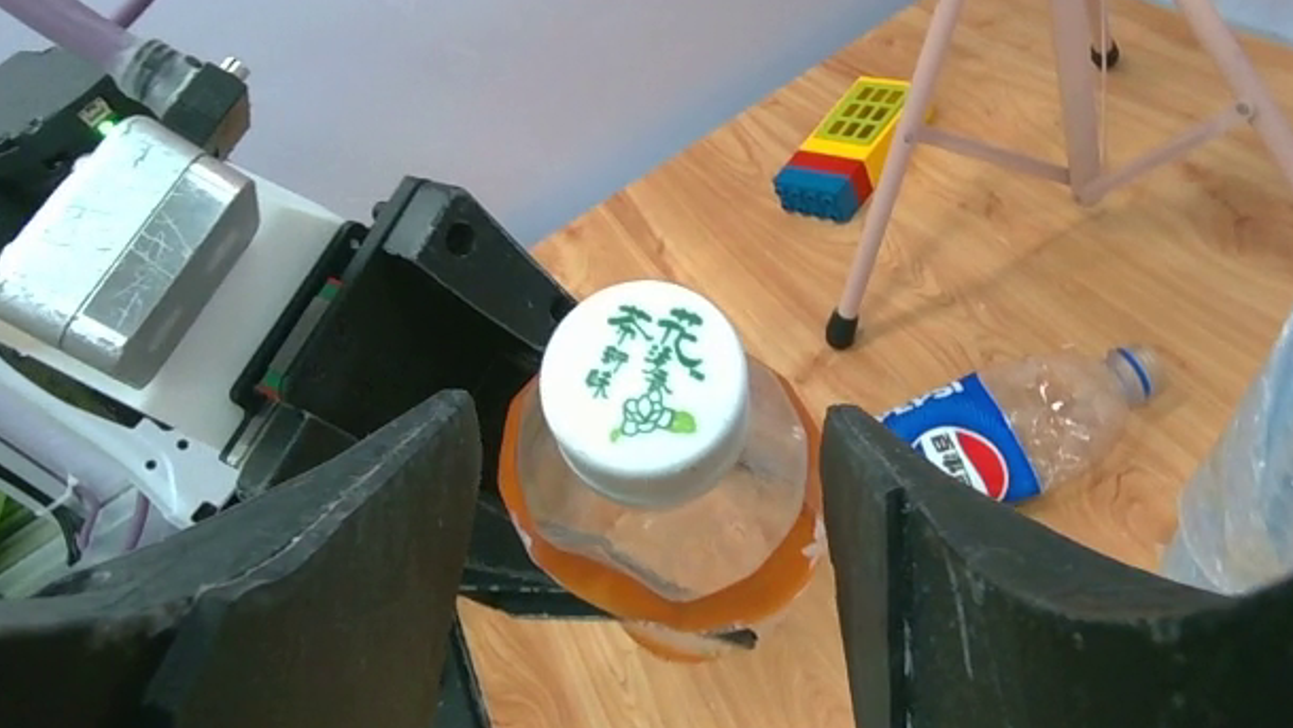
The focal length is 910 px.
Is a finger opening of 1.8 cm wide enough for the white cap located at [644, 361]? (yes/no) no
Hey, how would you shift the bottle located at [657, 457] so it ends up where the white cap located at [644, 361] is? Use the camera's left/right, up/down and forward/back. left: 0.2 cm, then up: 1.2 cm, then forward: 0.5 cm
